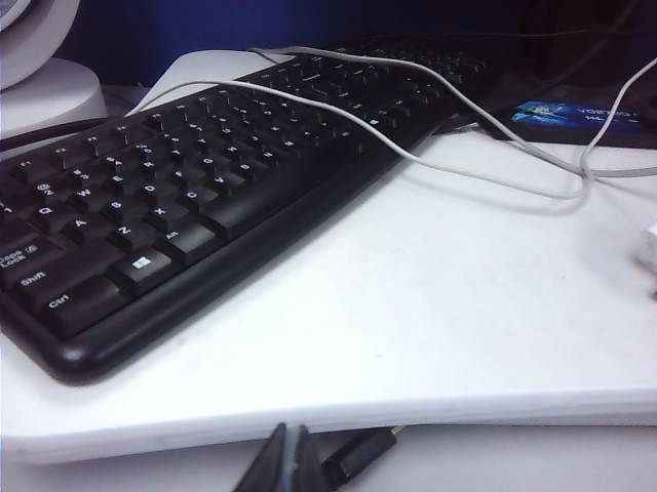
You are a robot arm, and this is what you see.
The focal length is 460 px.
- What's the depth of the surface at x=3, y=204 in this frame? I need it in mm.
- approx. 212 millimeters
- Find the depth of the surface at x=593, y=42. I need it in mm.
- approx. 431 millimeters
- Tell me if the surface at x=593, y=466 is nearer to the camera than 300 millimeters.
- yes
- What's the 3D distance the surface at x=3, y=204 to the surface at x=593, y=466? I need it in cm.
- approx. 29.2 centimeters
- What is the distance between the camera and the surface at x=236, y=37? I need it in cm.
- approx. 49.8 centimeters
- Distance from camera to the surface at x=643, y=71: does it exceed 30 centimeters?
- yes
